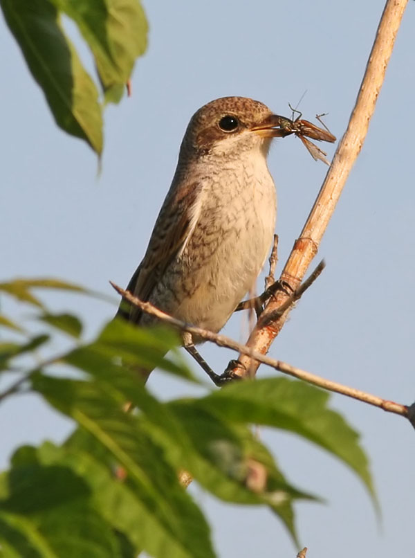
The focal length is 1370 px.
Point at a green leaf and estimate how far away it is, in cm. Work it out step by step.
Pixel: (294, 417)
Opposite edges: (227, 386), (367, 460)
Span in the image = sqrt((367 - 227)^2 + (460 - 386)^2) = 158 px
True span: about 5.2 cm
Distance from the camera = focal length * true span / span in the image = 1370 * 5.2 / 158 = 45.1 cm
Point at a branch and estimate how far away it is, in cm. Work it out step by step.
Pixel: (268, 360)
Opposite edges: (110, 281), (413, 418)
Span in the image = sqrt((413 - 110)^2 + (418 - 281)^2) = 333 px
True span: about 14.1 cm
Distance from the camera = focal length * true span / span in the image = 1370 * 14.1 / 333 = 58.0 cm
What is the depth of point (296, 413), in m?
0.452
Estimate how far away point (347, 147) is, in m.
0.786
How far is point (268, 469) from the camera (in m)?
0.463
